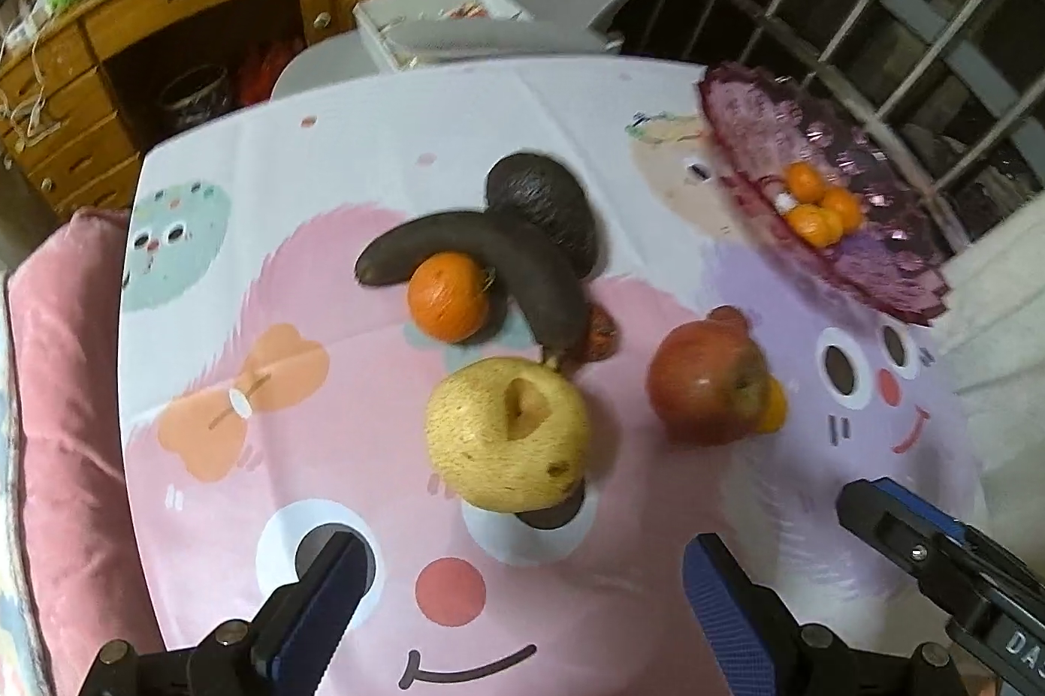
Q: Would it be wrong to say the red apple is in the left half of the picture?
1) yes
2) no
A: 1
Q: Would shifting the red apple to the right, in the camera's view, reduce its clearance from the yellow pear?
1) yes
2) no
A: 2
